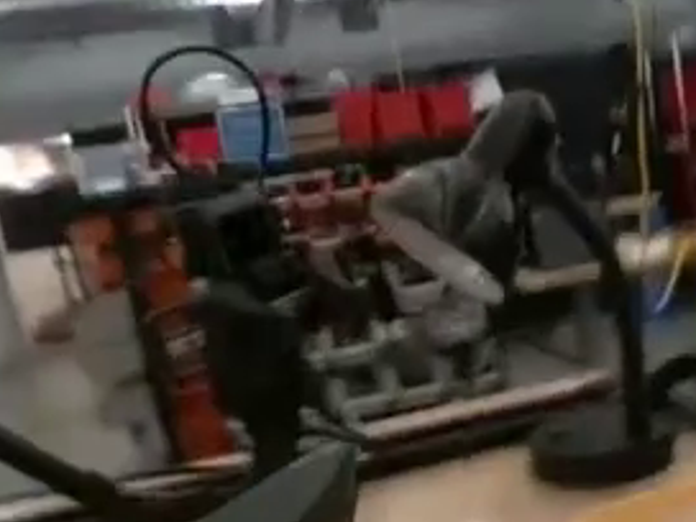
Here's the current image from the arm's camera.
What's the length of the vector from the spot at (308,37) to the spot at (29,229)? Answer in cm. approx. 174.2 cm
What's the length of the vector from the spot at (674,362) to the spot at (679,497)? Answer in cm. approx. 42.2 cm
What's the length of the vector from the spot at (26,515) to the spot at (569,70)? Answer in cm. approx. 397.1 cm
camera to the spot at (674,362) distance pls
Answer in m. approx. 0.811 m
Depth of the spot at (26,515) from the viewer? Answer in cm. approx. 83.0 cm
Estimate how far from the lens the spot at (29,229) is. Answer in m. approx. 4.549 m
